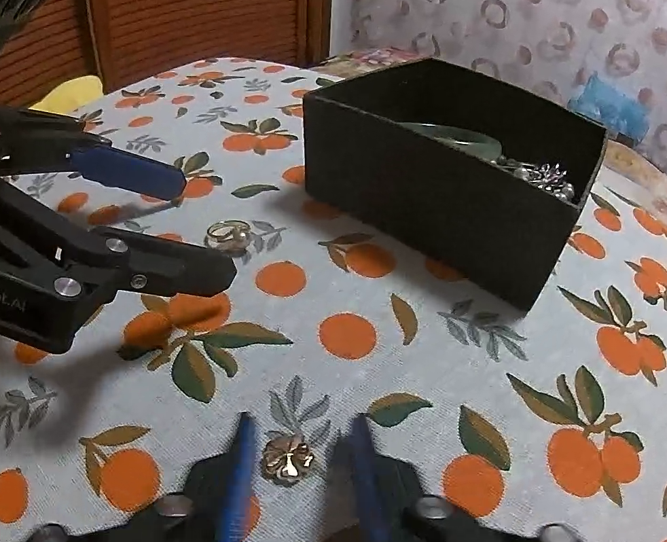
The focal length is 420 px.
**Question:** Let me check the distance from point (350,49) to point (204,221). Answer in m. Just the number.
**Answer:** 2.336

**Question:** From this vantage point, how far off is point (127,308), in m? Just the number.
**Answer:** 0.160

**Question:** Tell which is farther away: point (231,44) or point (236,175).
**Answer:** point (231,44)

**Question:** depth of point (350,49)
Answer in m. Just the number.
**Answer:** 2.168

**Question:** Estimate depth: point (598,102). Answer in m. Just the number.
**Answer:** 1.520

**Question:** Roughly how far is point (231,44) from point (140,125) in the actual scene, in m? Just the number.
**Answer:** 0.908

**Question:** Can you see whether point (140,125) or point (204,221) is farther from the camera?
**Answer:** point (140,125)

